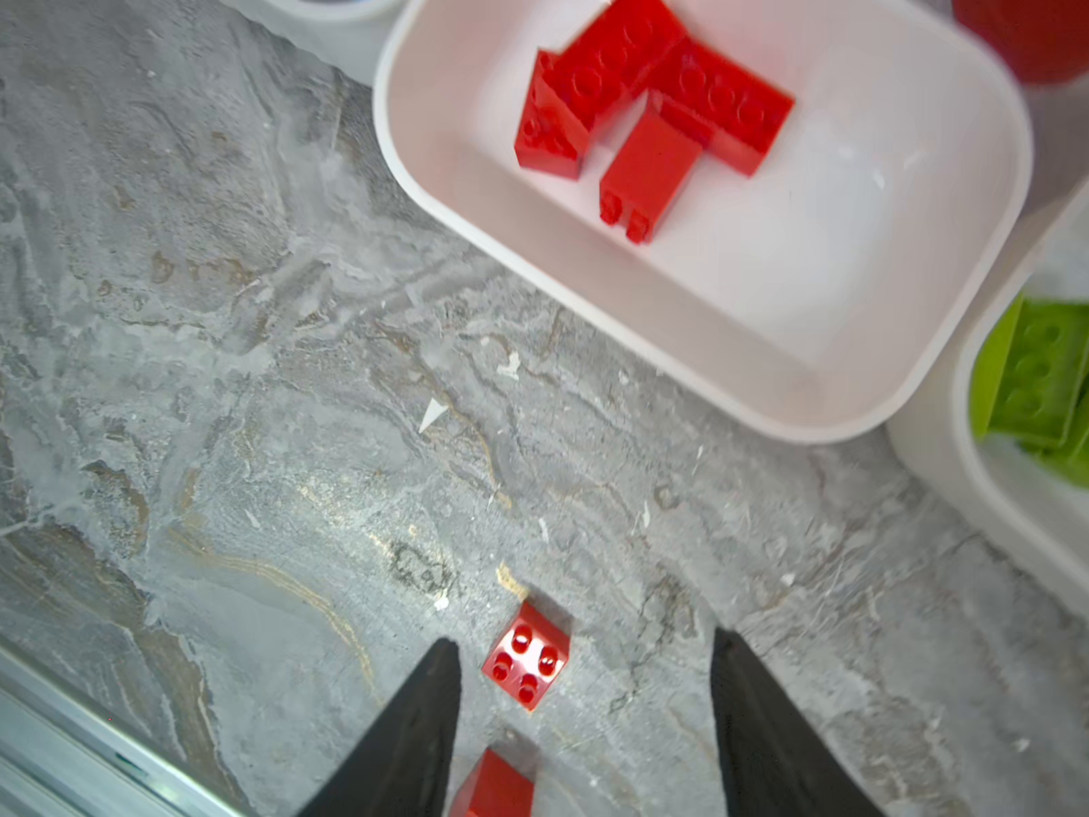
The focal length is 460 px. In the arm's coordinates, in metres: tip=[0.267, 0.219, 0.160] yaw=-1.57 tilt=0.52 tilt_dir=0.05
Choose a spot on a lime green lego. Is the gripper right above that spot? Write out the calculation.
Lime green lego: at (1038, 389)
Going straight down, the gripper lands at: (596, 522)
Error right in the image: about 0.212 m
Error up in the image: about 0.065 m
Image right, in the arm's axes = (cos(yaw), sin(yaw)) = (cos(-1.57), sin(-1.57)) = (0.001, -1.000)
Image up, in the arm's axes = (-sin(yaw), cos(yaw)) = (1.000, 0.001)
Move = error right * image right + error up * image up = 0.212 * (0.001, -1.000) + 0.065 * (1.000, 0.001) = (0.065, -0.212) m
New position = tip + move = (0.267, 0.219) + (0.065, -0.212) = (0.332, 0.007) m
Distance to move = sqrt(0.065^2 + (-0.212)^2) = 0.222 m
Lined up (within 0.02 m)? 0.222 >= 0.02, so no
